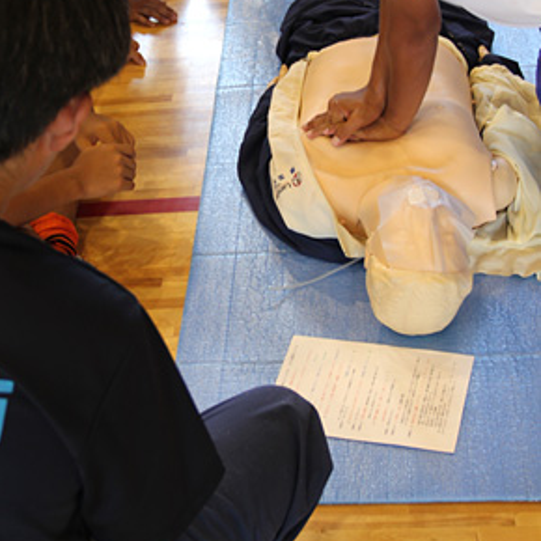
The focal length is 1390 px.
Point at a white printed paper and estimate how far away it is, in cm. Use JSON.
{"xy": [381, 390], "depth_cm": 225.3}
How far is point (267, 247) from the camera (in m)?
2.529
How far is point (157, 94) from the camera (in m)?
3.000
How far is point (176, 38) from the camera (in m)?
3.152
